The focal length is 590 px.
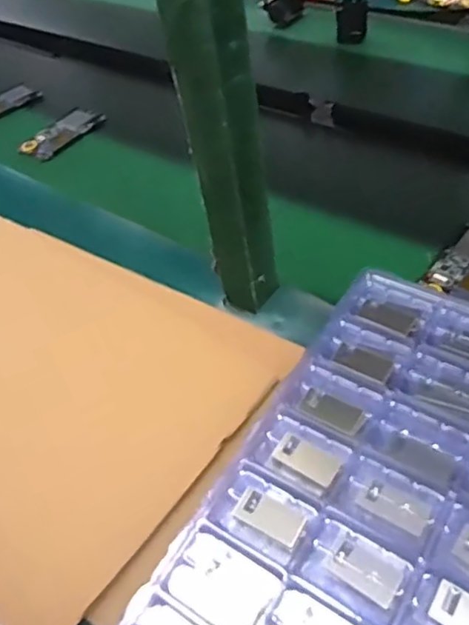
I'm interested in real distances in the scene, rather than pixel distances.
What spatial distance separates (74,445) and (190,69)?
338 millimetres

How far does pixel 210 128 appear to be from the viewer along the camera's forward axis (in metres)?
0.426

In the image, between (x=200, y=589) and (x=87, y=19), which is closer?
(x=200, y=589)

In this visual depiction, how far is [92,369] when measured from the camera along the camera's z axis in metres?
0.574

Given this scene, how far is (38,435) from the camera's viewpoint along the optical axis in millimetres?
540

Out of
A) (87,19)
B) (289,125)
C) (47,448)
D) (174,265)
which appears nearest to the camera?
(47,448)

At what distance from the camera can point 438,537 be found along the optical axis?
353mm

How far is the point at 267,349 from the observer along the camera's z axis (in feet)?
1.804

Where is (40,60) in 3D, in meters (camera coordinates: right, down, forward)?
(-0.339, -0.442, 1.035)

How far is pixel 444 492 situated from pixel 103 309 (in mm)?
373

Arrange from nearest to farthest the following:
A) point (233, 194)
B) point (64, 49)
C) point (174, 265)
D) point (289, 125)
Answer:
point (233, 194), point (174, 265), point (289, 125), point (64, 49)

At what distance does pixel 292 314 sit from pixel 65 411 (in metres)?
0.227

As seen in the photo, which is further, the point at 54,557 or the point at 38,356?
the point at 38,356

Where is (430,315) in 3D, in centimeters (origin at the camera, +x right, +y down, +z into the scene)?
(15.4, 0.3, 45.4)

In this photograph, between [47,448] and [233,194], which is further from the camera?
[47,448]

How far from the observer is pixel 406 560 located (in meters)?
0.350

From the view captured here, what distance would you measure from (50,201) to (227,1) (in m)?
0.420

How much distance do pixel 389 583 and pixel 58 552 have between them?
0.872ft

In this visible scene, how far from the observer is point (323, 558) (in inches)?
14.09

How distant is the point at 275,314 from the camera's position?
0.565 meters

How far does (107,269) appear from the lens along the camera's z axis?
0.635 m

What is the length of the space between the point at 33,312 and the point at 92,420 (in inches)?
5.28

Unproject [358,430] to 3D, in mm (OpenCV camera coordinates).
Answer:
(86, 82, 409)
